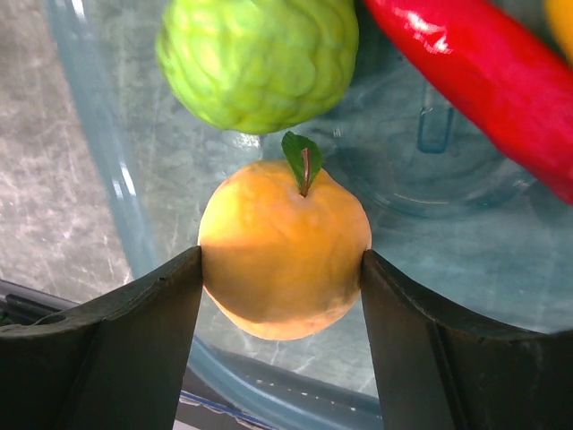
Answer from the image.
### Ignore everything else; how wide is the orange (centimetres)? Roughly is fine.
About 7 cm.

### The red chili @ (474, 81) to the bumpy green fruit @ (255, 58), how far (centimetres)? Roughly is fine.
About 7 cm.

